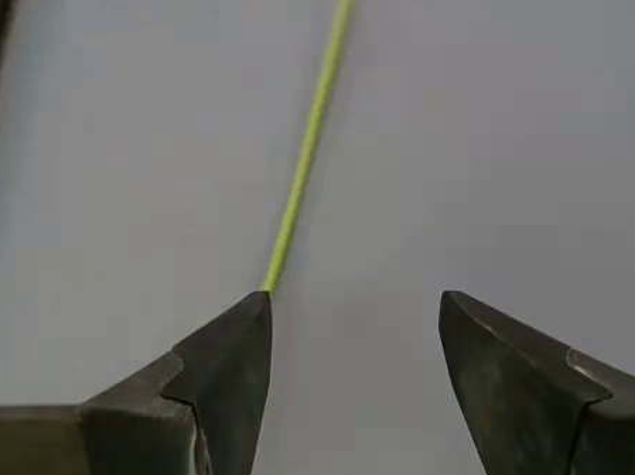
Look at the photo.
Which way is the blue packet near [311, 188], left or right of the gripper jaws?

I can't see the blue packet here.

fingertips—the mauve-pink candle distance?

I can't see the mauve-pink candle here.

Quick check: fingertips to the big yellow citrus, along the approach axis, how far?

I can't tell, because I don't see any big yellow citrus.

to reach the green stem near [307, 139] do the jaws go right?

No.

